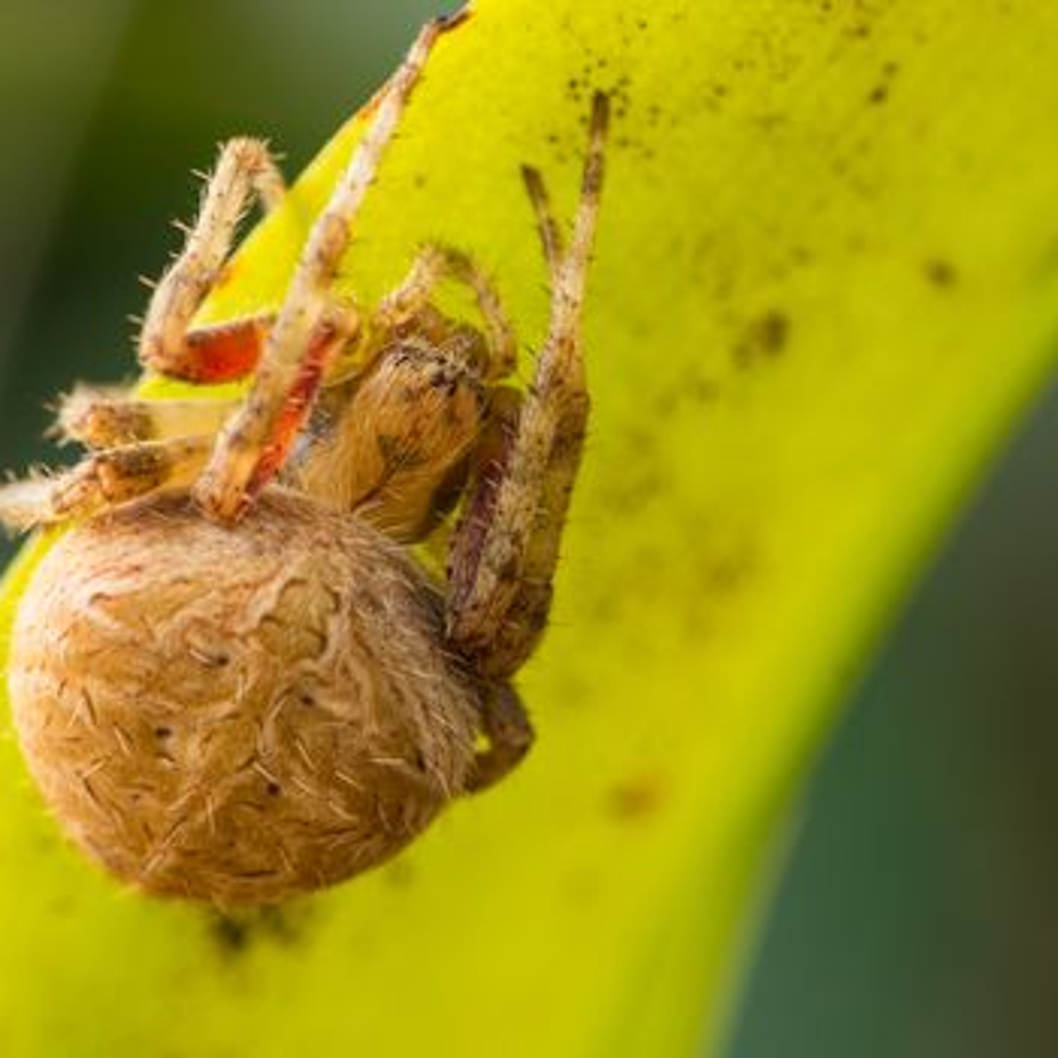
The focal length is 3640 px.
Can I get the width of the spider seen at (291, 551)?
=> 11 mm
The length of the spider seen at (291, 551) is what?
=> 19 mm
